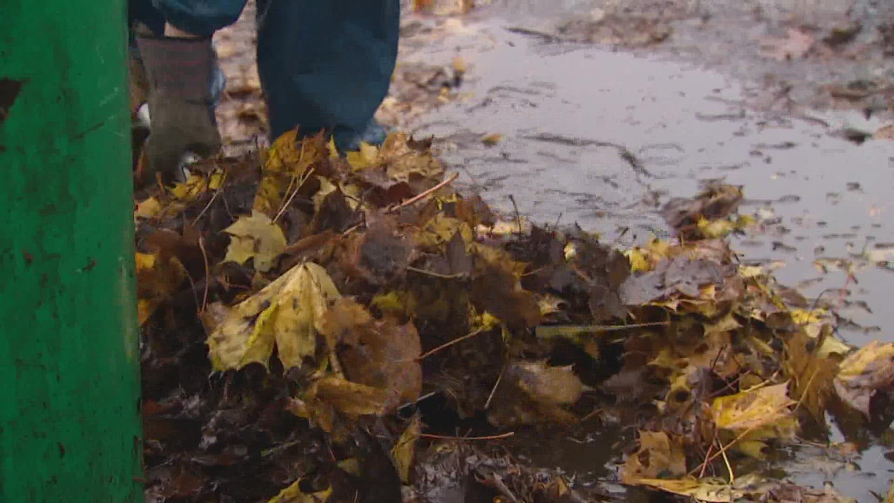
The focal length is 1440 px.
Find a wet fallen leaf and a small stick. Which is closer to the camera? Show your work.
Wet fallen leaf: pixel (274, 321), depth ≈ 140.1 cm
Small stick: pixel (604, 327), depth ≈ 159.8 cm
Comparison: 140.1 < 159.8
Answer: wet fallen leaf
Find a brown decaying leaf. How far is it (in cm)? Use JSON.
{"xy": [655, 458], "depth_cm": 148.8}
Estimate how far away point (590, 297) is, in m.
1.604
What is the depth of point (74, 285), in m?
1.154
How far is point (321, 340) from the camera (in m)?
1.409
